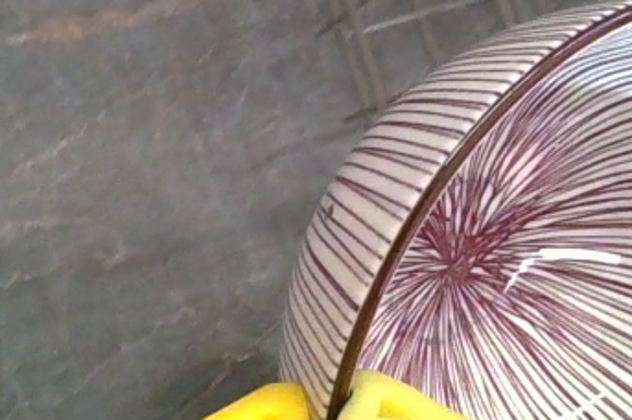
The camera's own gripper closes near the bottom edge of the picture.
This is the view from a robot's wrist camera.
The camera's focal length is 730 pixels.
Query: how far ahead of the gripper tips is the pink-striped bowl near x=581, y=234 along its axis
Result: 6.2 cm
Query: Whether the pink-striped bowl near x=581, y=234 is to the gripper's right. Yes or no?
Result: Yes
